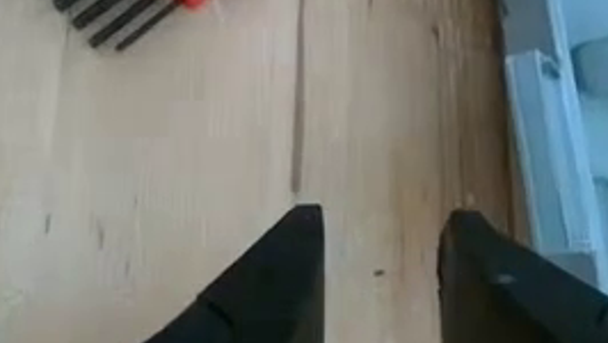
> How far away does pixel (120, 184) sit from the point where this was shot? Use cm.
Close to 15cm.
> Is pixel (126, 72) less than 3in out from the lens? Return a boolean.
false
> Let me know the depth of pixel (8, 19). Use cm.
It's roughly 14cm from the lens.
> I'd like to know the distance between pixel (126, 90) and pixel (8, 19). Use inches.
Roughly 1in.
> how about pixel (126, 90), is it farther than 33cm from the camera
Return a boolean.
false
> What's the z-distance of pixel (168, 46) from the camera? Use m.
Estimated at 0.15m.
